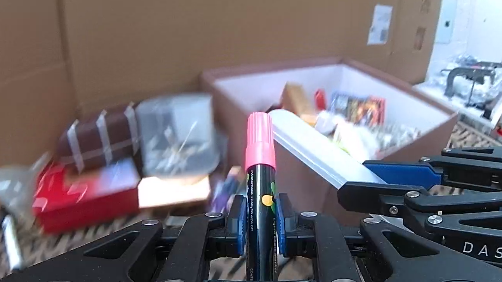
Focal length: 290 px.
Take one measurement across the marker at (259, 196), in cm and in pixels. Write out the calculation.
True size ~ 1.4 cm
Edges: (247, 197), (275, 196)
Size in the image = sqrt((275 - 247)**2 + (197 - 196)**2) = 28 px
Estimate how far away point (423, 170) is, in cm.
16.7
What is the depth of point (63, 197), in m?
0.28
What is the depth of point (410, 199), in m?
0.13
